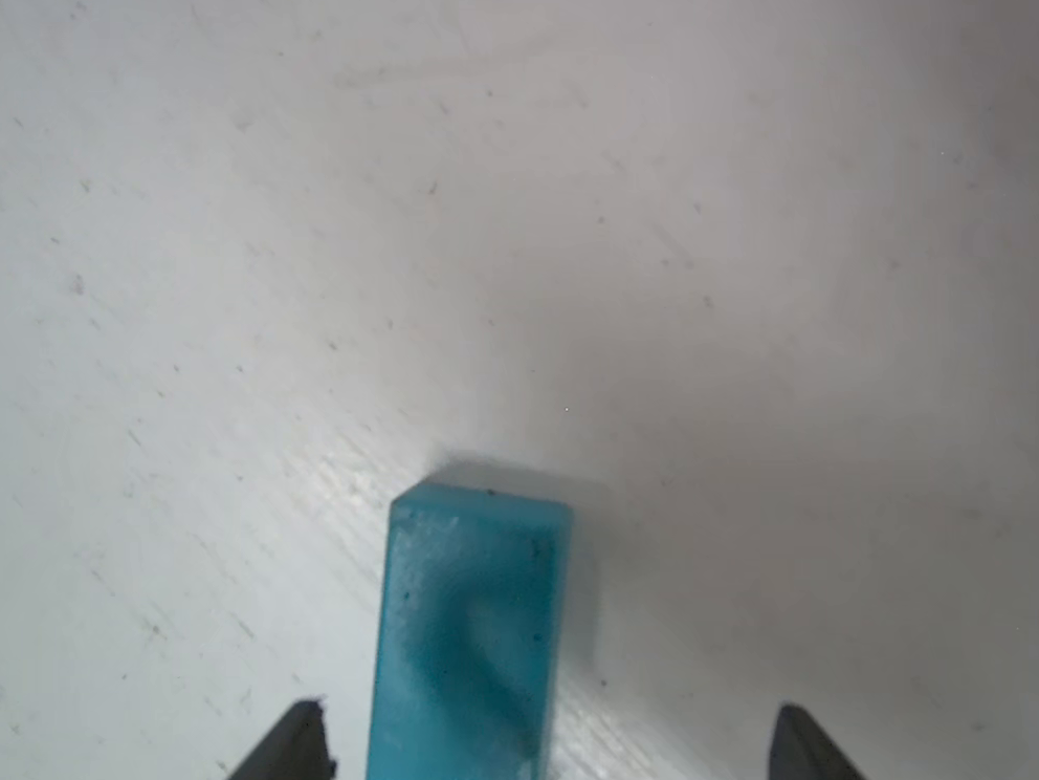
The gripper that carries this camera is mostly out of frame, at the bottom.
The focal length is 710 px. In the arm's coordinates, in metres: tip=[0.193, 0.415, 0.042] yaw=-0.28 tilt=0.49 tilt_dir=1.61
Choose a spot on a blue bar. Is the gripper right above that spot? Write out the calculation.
Blue bar: at (473, 547)
Going straight down, the gripper lands at: (556, 682)
Offset right in the picture ≈ -0.014 m
Offset up in the picture ≈ 0.019 m
Picture right, in the arm's axes = (cos(yaw), sin(yaw)) = (cos(-0.28), sin(-0.28)) = (0.961, -0.276)
Picture up, in the arm's axes = (-sin(yaw), cos(yaw)) = (0.276, 0.961)
Move = offset right × picture right + offset up × picture up = -0.014 × (0.961, -0.276) + 0.019 × (0.276, 0.961) = (-0.008, 0.022) m
New position = tip + move = (0.193, 0.415) + (-0.008, 0.022) = (0.185, 0.437) m
Length of the move = √((-0.008)² + 0.022²) = 0.023 m
Lined up (within 0.02 m)? 0.023 ≥ 0.02, so no
